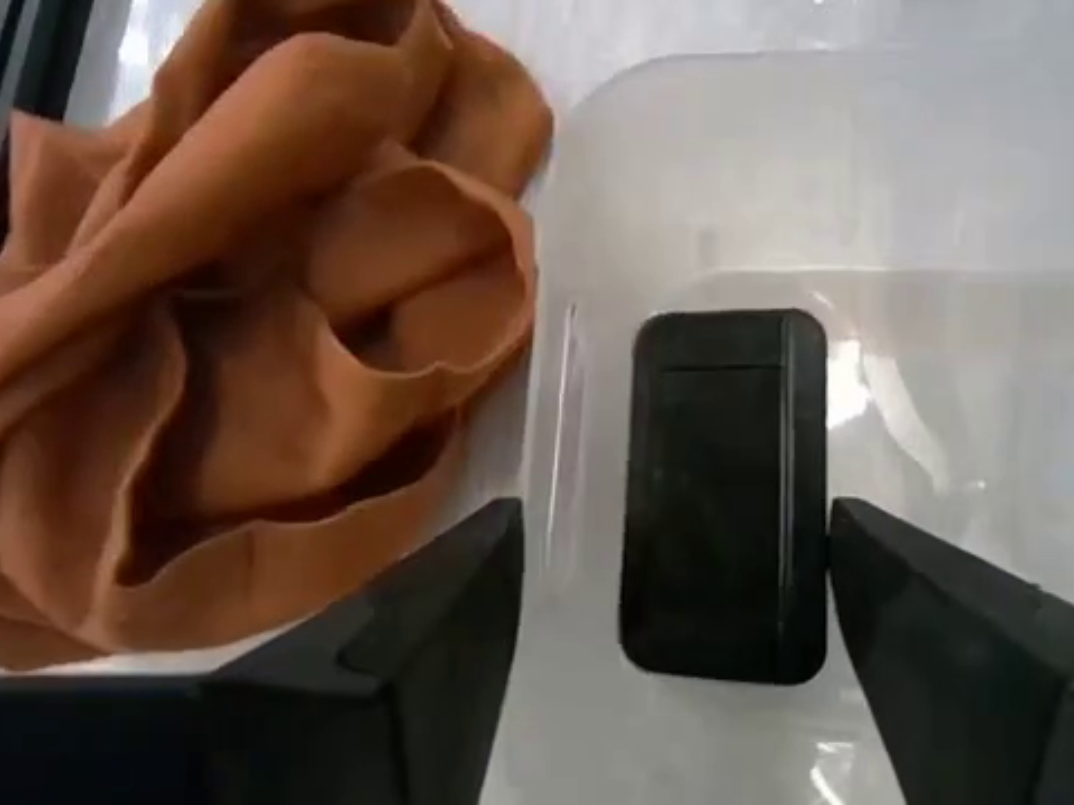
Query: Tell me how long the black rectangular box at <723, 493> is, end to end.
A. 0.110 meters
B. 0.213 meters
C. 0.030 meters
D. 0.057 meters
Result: D
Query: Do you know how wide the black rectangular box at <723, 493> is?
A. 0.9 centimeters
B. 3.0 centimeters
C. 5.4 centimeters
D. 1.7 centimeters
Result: B
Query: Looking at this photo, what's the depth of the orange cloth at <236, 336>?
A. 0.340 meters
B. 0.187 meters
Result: B
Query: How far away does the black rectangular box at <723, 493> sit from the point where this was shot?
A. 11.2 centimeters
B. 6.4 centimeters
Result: A
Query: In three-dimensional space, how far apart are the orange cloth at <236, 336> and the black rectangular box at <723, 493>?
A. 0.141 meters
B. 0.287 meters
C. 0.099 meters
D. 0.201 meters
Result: A
